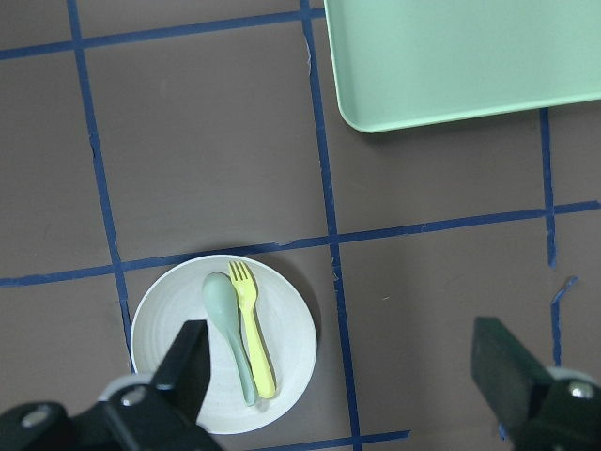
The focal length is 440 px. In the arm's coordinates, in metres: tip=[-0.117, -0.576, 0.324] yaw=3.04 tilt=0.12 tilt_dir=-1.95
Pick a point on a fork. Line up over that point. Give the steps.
Fork: pixel (240, 274)
Spot straight below the gripper: (316, 233)
Offset right in the image ≈ -0.083 m
Offset up in the image ≈ -0.045 m
Image right, in the arm's axes = (cos(yaw), sin(yaw)) = (cos(3.04), sin(3.04)) = (-0.995, 0.101)
Image up, in the arm's axes = (-sin(yaw), cos(yaw)) = (-0.101, -0.995)
Move = offset right · image right + offset up · image up = -0.083 · (-0.995, 0.101) + (-0.045) · (-0.101, -0.995) = (0.087, 0.036) m
Goal = tip + move = (-0.117, -0.576) + (0.087, 0.036) = (-0.030, -0.540) m
Length of the move = √(0.087² + 0.036²) = 0.094 m
Lined up before the move (within 0.02 m)? 0.094 ≥ 0.02, so no
